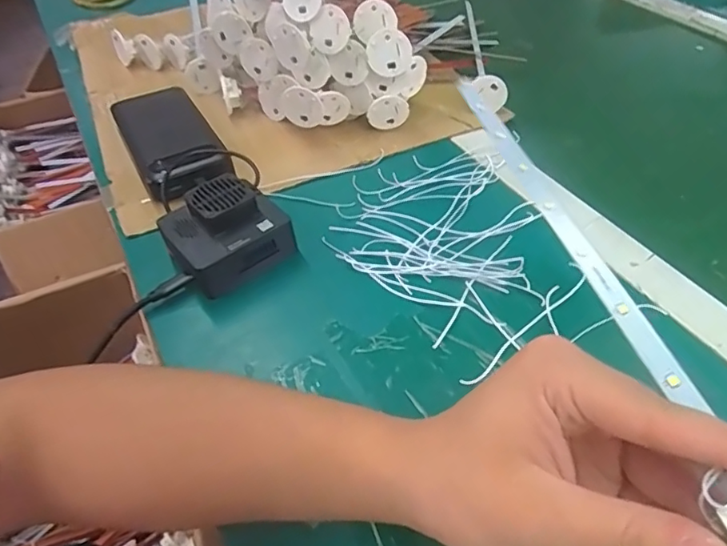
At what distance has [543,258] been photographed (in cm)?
39.5

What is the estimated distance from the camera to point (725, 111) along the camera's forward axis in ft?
1.793

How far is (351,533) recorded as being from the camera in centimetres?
28.1

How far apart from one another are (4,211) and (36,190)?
0.292ft

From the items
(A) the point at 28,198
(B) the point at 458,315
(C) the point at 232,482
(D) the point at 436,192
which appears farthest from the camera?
(A) the point at 28,198

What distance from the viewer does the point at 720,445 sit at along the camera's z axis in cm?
15.6

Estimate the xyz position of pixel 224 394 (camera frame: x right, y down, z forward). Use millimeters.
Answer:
(-64, 56, 266)

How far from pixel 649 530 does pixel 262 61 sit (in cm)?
49.6

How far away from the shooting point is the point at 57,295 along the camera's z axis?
1.023 metres

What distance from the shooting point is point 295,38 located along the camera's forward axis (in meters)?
0.470

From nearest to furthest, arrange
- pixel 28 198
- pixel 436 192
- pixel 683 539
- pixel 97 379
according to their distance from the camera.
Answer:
pixel 683 539 < pixel 97 379 < pixel 436 192 < pixel 28 198

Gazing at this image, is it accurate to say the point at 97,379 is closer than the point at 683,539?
No

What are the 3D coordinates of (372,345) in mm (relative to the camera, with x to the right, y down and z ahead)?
(6, 47, 362)

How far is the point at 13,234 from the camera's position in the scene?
116.3 centimetres

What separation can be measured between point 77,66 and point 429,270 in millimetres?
552

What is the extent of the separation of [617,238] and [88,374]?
362 mm

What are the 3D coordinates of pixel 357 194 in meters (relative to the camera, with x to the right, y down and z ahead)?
(-0.005, -0.066, 0.462)

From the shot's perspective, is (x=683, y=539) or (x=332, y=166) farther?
(x=332, y=166)

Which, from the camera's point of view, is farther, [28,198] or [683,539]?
[28,198]

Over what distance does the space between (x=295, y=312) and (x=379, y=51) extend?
0.239m

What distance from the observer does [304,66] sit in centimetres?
49.3

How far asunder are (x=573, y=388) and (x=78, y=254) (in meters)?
1.257

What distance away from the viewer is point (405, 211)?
0.452 meters
